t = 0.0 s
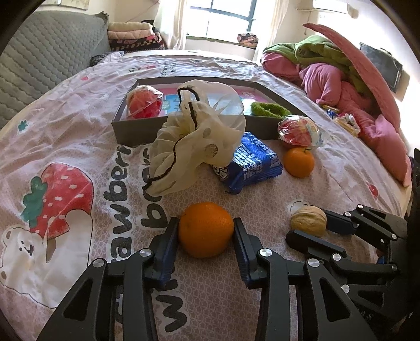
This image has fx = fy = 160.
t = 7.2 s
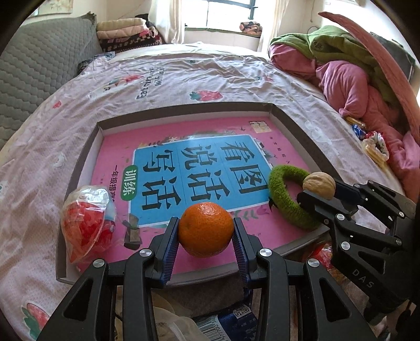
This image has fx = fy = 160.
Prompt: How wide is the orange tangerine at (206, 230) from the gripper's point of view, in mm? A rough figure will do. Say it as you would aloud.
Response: Thirty-seven millimetres

